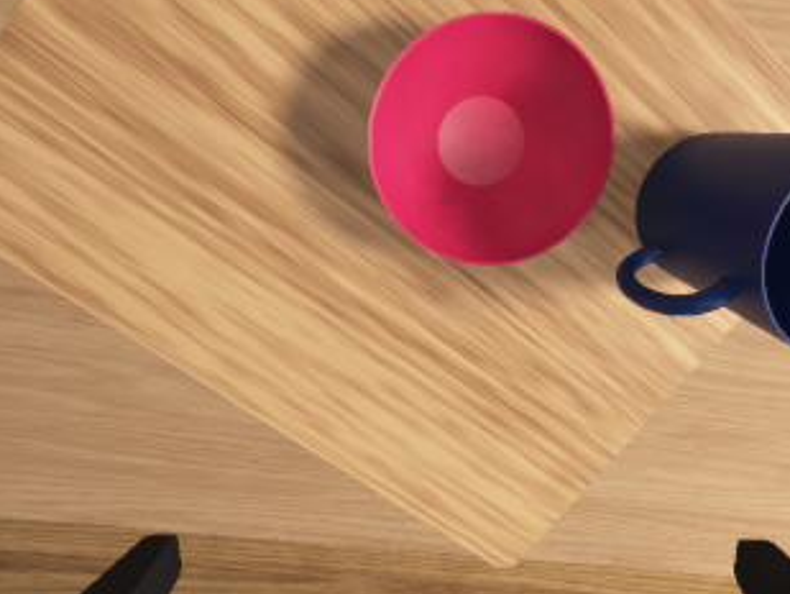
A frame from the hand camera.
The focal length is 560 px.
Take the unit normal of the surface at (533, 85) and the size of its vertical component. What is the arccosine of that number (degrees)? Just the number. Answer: 41
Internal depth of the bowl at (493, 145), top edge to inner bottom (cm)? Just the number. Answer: 4
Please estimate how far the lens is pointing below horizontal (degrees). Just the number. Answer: 72
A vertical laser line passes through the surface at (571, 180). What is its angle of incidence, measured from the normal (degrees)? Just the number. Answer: 46
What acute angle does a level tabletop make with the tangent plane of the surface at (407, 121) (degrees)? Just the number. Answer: 43
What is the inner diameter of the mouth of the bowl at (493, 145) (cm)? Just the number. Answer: 12
